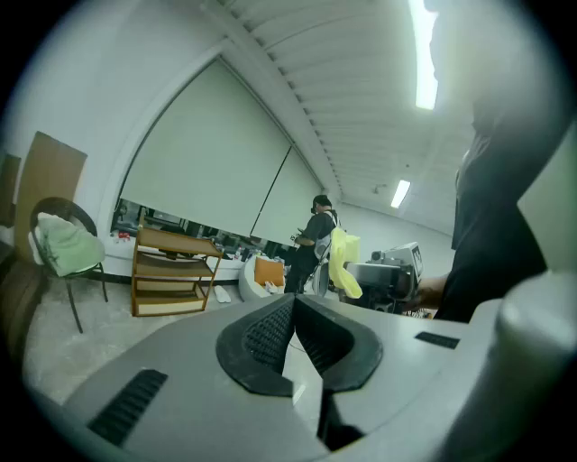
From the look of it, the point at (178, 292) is 1.2 metres from the camera.
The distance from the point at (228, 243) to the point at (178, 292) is 1.4 metres.
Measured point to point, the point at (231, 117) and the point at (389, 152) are 2.4 metres apart.
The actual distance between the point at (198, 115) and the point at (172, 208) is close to 1.1 metres.
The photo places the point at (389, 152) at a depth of 1.7 metres.
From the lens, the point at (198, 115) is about 1.1 metres away.
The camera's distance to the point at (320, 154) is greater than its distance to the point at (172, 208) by 1.4 metres.
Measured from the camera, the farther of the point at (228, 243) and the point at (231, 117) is the point at (228, 243).
